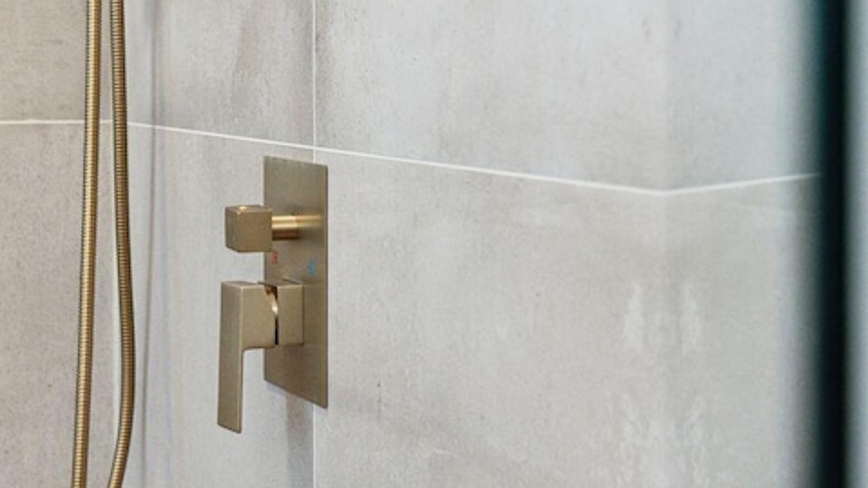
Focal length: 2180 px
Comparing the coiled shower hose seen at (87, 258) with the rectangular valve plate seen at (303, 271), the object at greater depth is the coiled shower hose.
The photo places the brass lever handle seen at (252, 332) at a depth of 5.3 feet.
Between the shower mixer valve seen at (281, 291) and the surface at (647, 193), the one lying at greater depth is the shower mixer valve seen at (281, 291).
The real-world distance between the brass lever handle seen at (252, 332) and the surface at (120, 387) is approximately 2.0 feet.
